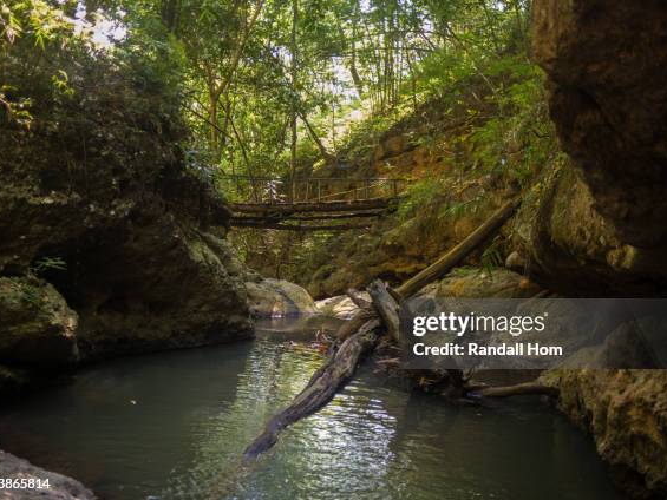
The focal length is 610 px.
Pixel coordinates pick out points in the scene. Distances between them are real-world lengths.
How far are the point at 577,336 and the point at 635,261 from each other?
2610mm

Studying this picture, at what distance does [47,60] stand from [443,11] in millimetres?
6506

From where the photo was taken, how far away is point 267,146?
2136 cm

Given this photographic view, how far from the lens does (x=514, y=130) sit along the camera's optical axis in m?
6.54

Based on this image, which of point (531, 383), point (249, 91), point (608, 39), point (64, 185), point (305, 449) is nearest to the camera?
point (608, 39)

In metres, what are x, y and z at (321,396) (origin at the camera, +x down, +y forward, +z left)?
(1.48, 6.16, 0.12)

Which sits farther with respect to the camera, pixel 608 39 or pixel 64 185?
pixel 64 185

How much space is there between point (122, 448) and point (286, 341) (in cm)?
603

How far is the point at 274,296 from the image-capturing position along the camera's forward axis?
14.7 metres

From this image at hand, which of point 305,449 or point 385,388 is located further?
point 385,388

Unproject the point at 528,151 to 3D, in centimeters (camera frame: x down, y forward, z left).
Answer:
(-100, 620, -198)

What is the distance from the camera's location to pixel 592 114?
9.46ft

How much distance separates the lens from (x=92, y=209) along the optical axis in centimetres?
739

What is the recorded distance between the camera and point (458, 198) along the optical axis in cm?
1002

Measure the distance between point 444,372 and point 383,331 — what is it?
1.97 m

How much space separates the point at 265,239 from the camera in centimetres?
2172

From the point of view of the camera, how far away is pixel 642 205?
3.09m

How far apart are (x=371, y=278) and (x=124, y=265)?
9445mm

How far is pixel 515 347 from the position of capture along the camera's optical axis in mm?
7080

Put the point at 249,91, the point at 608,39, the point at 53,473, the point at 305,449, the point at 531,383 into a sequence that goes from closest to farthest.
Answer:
the point at 608,39 < the point at 53,473 < the point at 305,449 < the point at 531,383 < the point at 249,91

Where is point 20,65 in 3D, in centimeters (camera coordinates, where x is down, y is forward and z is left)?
(-205, 677, 347)

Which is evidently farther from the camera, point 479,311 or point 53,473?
point 479,311

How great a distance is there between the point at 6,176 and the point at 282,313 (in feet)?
28.0
